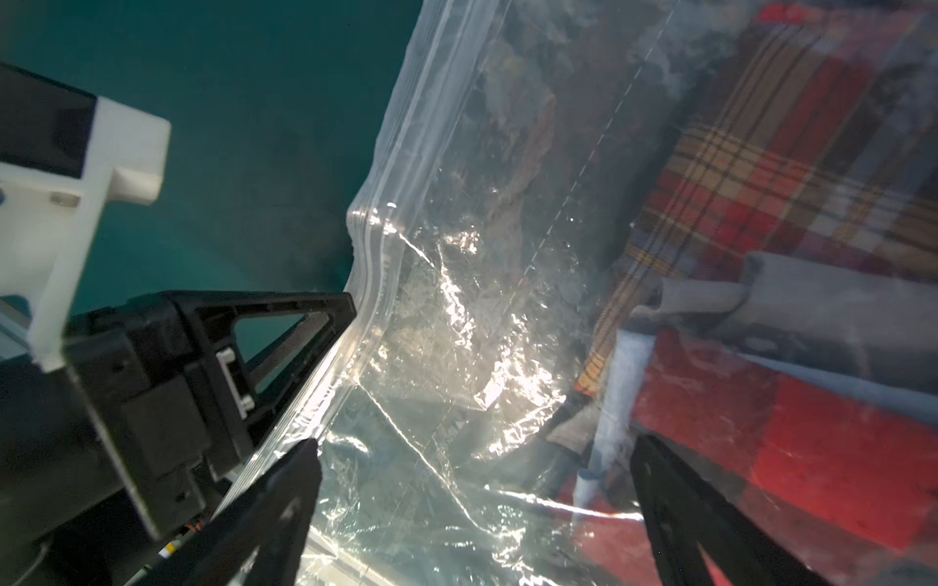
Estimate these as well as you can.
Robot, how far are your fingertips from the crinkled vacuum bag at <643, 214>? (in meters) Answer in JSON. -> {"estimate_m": 0.158}
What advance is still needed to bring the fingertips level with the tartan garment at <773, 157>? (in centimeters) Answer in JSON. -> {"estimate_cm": 11.1}
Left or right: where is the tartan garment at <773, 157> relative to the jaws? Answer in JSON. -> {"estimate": "right"}
